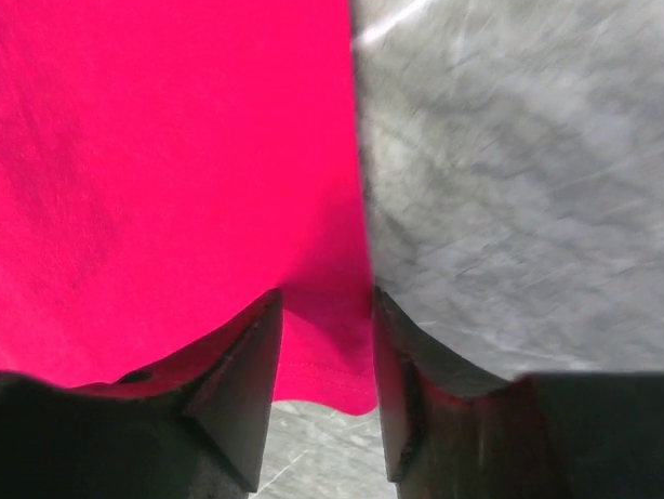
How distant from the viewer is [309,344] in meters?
0.164

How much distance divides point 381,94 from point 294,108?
2.3 cm

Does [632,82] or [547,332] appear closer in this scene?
[632,82]

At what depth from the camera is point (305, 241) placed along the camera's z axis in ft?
0.452

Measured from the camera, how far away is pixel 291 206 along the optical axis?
5.15 inches

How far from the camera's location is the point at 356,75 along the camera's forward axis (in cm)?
10.9

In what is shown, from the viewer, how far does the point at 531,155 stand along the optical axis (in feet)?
0.373

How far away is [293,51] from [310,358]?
112mm

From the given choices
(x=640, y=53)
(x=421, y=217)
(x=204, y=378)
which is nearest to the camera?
(x=204, y=378)

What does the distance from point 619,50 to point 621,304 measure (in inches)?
3.14

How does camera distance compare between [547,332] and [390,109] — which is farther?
[547,332]

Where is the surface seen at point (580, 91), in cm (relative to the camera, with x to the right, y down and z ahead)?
(6.2, -3.9, 10.3)

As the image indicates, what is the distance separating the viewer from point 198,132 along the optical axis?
0.398 ft

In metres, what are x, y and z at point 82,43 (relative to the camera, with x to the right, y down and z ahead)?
(-0.066, -0.055, 0.113)

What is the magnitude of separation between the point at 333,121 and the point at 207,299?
0.082 meters

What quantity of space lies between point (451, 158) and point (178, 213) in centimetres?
8.6

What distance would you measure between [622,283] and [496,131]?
0.066 metres

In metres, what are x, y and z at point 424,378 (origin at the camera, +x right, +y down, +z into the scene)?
(0.016, 0.022, 0.074)

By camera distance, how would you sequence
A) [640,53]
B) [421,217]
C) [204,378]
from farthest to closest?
[421,217], [640,53], [204,378]

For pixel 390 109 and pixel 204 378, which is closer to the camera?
pixel 204 378

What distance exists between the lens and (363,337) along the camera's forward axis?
0.158 metres

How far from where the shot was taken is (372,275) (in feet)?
0.474

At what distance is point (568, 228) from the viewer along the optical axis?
124 mm
